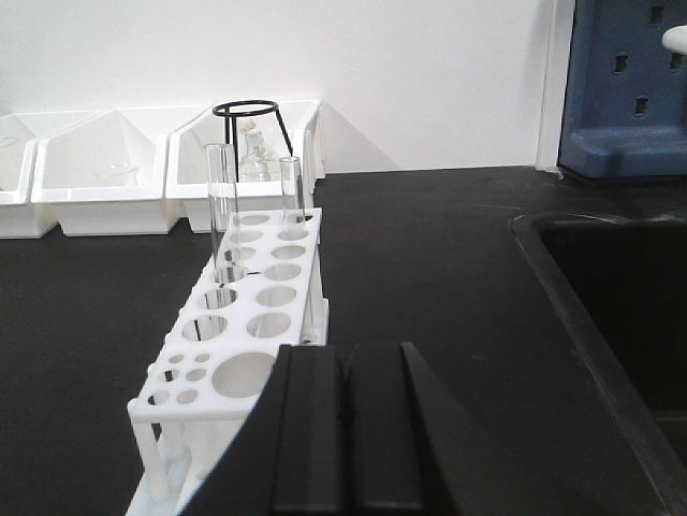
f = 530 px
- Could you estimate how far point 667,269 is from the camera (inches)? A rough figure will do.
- 24 inches
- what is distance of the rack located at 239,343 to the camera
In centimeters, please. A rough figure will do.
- 27 centimeters
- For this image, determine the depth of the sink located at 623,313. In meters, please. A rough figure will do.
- 0.64 meters
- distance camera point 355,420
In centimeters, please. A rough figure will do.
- 9 centimeters
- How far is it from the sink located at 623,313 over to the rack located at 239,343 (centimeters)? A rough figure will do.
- 54 centimeters
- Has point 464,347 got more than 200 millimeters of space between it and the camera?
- yep
